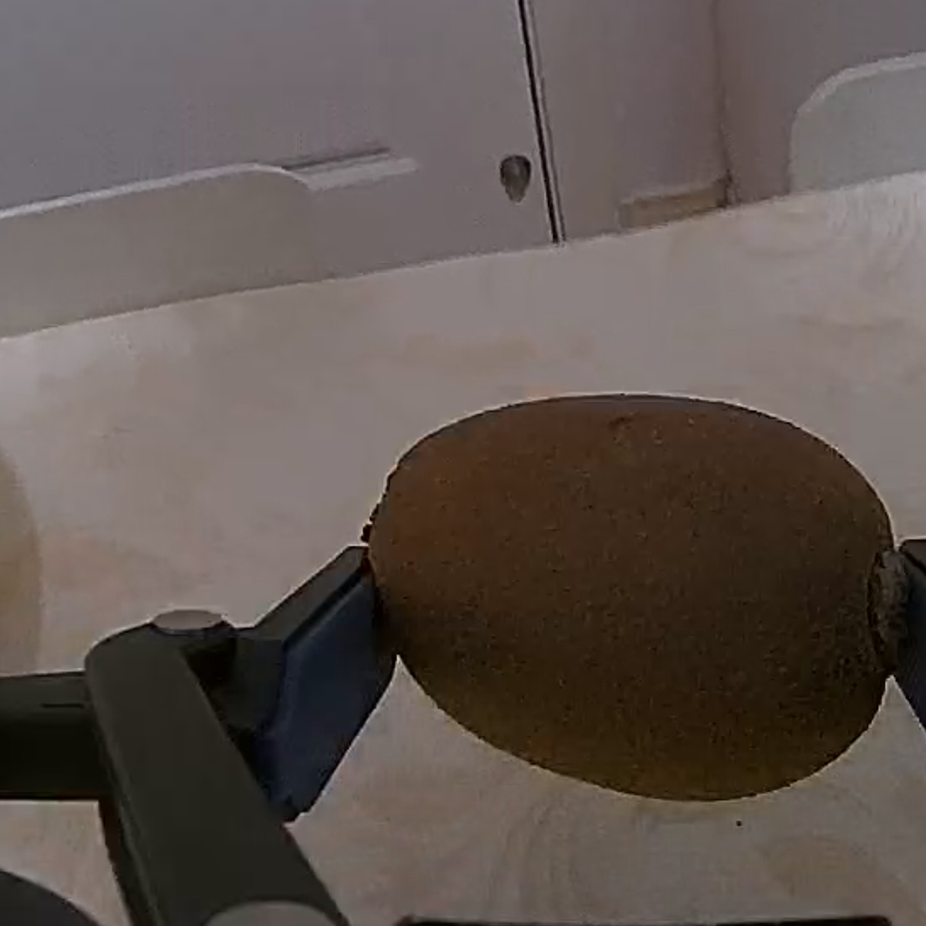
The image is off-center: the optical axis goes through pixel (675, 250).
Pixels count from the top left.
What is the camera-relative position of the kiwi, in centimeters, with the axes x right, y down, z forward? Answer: (0.1, 3.1, 12.4)
